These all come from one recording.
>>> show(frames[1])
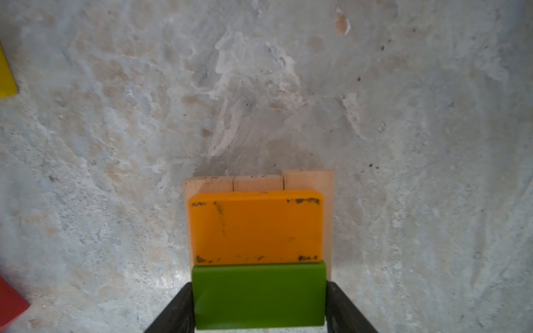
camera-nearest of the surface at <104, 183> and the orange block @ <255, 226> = the orange block @ <255, 226>
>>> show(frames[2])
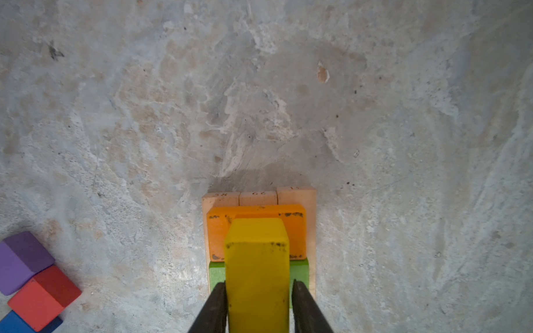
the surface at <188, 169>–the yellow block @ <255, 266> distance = 8.5 cm
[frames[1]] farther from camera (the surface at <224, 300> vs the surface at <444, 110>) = the surface at <444, 110>
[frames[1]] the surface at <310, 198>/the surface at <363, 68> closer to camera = the surface at <310, 198>
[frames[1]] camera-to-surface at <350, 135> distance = 11.1 cm
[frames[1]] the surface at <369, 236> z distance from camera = 11.5 cm
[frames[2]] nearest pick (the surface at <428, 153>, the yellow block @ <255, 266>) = the yellow block @ <255, 266>
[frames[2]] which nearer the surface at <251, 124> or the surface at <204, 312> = the surface at <204, 312>
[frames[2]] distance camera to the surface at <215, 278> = 11.1 cm
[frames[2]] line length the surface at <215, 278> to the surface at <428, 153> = 16.1 cm
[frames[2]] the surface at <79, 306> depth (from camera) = 14.3 cm
